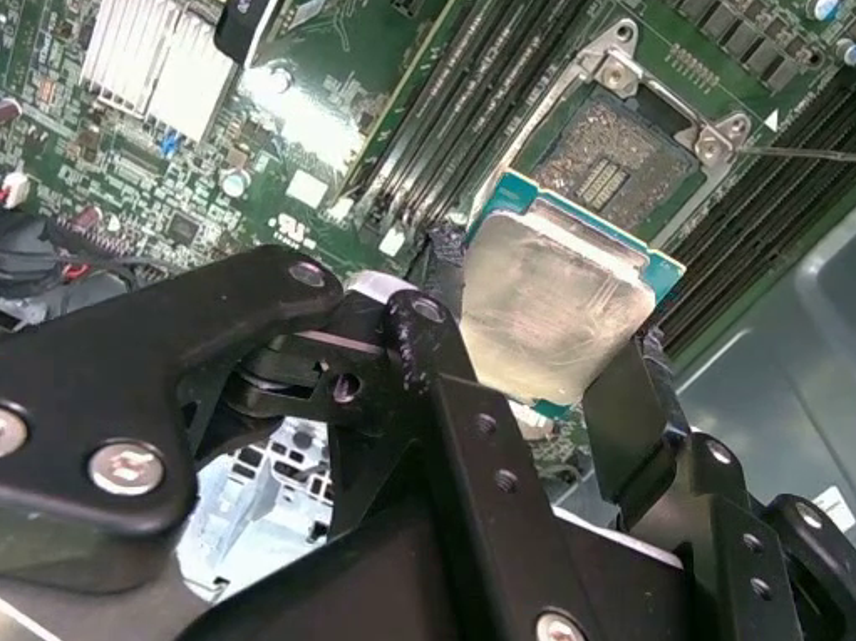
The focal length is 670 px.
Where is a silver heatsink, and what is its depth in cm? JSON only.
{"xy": [154, 66], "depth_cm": 23.0}
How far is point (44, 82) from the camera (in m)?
0.24
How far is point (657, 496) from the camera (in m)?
0.12
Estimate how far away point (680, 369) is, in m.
0.31
